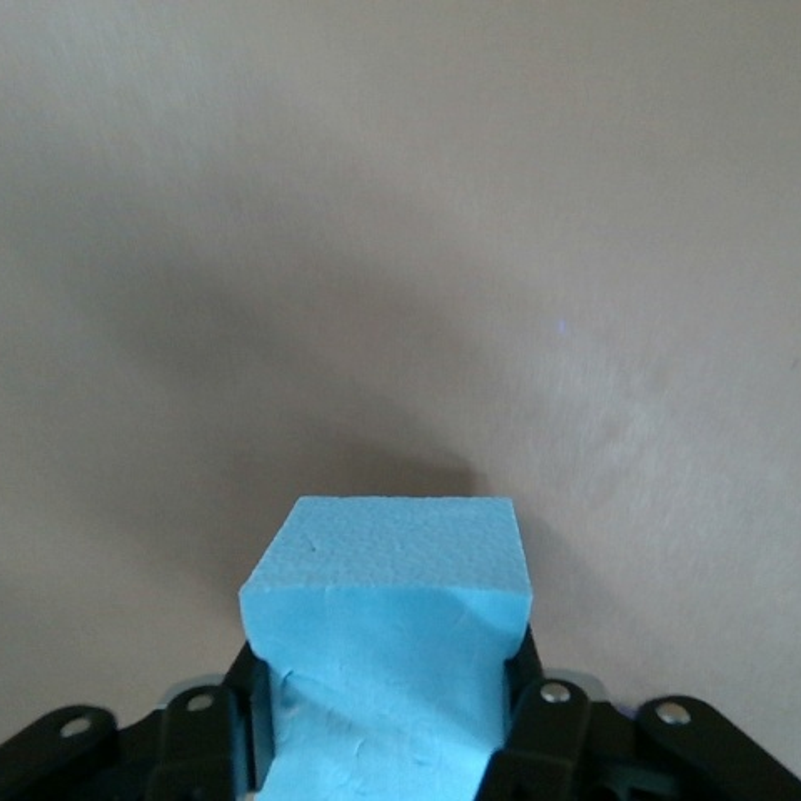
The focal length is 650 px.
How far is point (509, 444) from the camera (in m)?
0.202
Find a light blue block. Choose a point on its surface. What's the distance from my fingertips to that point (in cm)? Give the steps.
Where the fingertips would meet: at (393, 638), depth ~ 16.4 cm
Light blue block: at (386, 608), depth ~ 12.7 cm
Forward = object depth - fingertip depth = 12.7 - 16.4 = -3.7 cm
Right of the fingertips ~ 0.1 cm
Down from the fingertips ~ -1.9 cm
Straight-line distance = sqrt(forward**2 + right**2 + down**2) = sqrt((-3.7)**2 + 0.1**2 + (-1.9)**2) = 4.2 cm
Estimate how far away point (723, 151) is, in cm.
19.2
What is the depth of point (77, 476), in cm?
20.6
